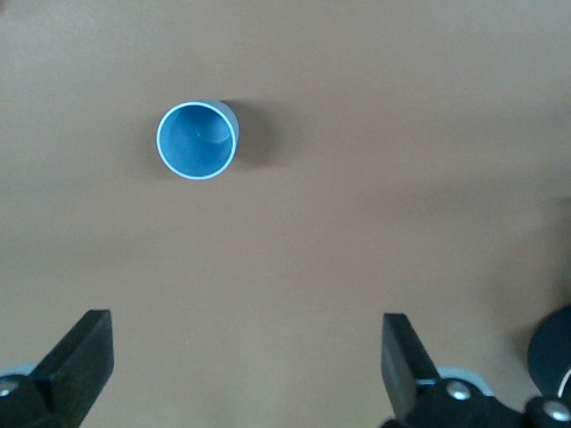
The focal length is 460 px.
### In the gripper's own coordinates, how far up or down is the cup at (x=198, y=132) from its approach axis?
1.7 inches up.

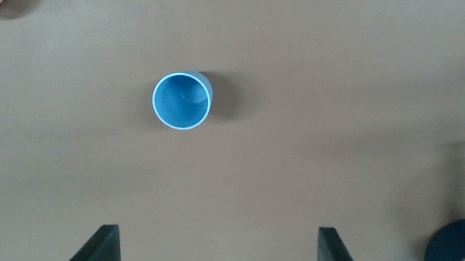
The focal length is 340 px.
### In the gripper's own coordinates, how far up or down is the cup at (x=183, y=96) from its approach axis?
1.6 inches up.

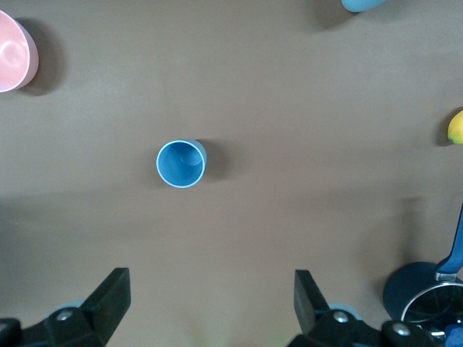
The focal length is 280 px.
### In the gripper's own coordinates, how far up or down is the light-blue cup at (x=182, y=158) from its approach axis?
1.8 inches up.

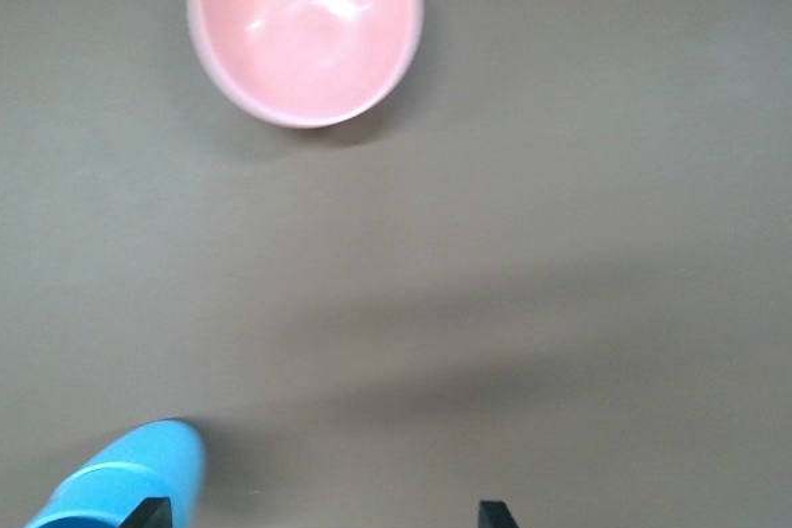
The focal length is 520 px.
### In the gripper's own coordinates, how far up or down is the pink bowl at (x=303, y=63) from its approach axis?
8.4 inches up.

